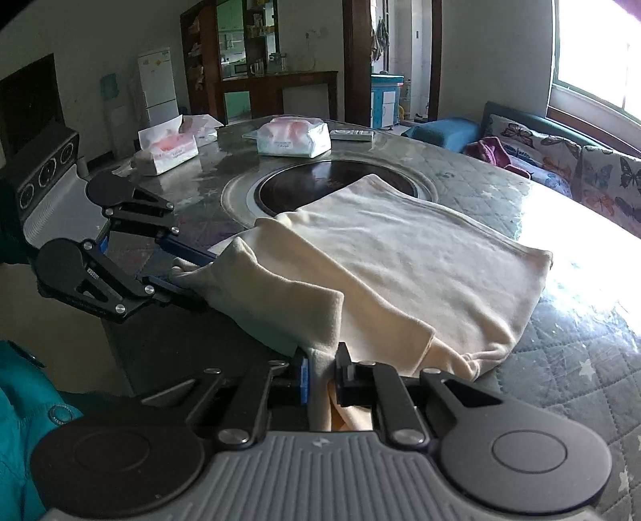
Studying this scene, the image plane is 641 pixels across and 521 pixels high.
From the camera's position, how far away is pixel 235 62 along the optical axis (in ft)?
12.11

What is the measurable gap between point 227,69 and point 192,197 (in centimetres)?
477.9

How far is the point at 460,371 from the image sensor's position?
0.555 feet

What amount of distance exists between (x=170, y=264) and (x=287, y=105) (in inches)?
113.50

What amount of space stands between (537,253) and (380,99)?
3.21 meters

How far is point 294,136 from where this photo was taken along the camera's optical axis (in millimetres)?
484

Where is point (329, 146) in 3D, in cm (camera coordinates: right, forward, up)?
(1.1, 53.5, 25.5)

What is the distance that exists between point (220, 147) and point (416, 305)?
593 mm

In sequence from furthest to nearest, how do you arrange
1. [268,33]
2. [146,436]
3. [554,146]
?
[268,33] → [554,146] → [146,436]

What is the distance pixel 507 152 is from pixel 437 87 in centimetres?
76.0

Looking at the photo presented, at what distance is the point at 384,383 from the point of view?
84mm

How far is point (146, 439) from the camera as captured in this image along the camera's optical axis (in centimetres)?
4.9

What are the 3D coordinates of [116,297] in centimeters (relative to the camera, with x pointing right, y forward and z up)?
(-14.5, 16.9, -1.4)

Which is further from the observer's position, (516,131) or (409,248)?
(516,131)

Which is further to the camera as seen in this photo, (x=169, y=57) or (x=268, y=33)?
(x=169, y=57)

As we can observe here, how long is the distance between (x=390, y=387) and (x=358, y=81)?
2.69 m

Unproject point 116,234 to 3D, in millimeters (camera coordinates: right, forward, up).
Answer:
(-300, 346, 62)

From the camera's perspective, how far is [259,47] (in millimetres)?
2540

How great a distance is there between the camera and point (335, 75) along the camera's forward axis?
213.0 centimetres

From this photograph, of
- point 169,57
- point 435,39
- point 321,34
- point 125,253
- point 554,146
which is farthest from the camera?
point 169,57

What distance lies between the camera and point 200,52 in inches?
120.05

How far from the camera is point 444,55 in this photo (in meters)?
1.45

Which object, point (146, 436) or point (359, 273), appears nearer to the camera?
point (146, 436)
